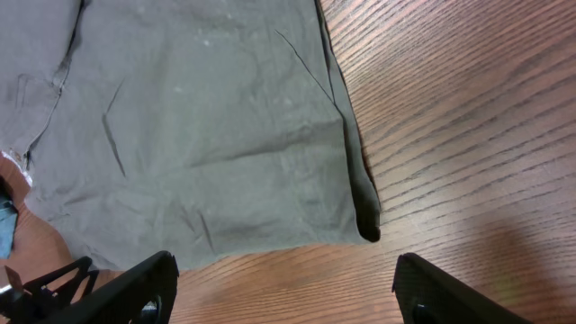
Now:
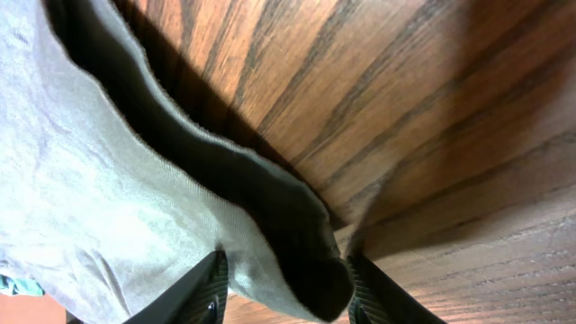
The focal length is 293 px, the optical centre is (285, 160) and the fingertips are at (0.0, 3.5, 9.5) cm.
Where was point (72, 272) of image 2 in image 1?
[153, 218]
